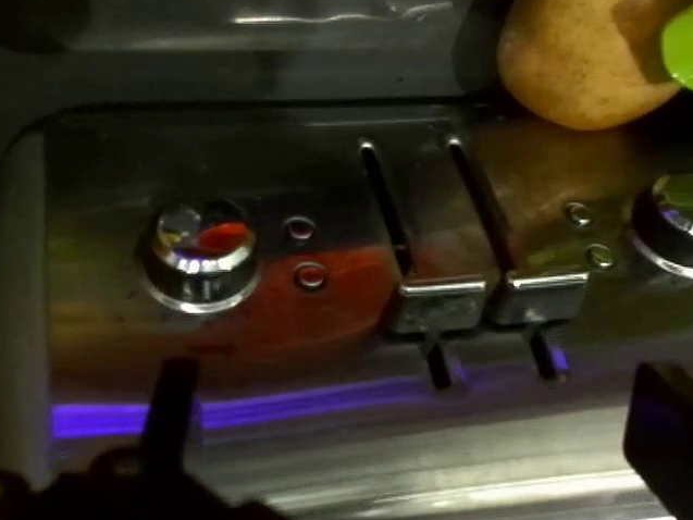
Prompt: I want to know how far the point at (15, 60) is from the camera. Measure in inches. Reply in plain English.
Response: It's 11.4 inches away.

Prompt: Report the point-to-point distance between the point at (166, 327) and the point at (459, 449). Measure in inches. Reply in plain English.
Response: That's roughly 3.5 inches.

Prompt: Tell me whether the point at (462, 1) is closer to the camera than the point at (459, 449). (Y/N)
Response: N

